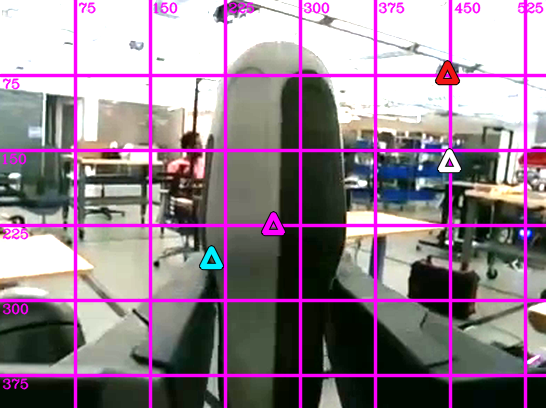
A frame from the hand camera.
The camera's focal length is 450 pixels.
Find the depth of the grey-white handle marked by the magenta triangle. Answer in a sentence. The scene depth at the grey-white handle marked by the magenta triangle is 0.08 m.
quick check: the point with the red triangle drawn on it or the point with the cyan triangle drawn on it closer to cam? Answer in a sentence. Between the point with the cyan triangle drawn on it and the point with the red triangle drawn on it, the nearer to the camera turns out to be the point with the cyan triangle drawn on it.
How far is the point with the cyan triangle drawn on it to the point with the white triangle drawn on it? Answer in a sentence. The distance separating the point with the cyan triangle drawn on it and the point with the white triangle drawn on it is roughly 5.24 m.
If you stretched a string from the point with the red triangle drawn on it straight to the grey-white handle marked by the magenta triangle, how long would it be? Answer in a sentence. Going straight from the point with the red triangle drawn on it to the grey-white handle marked by the magenta triangle covers 5.57 m.
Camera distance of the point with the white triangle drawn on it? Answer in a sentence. Measured from the camera, the point with the white triangle drawn on it is 4.96 m away.
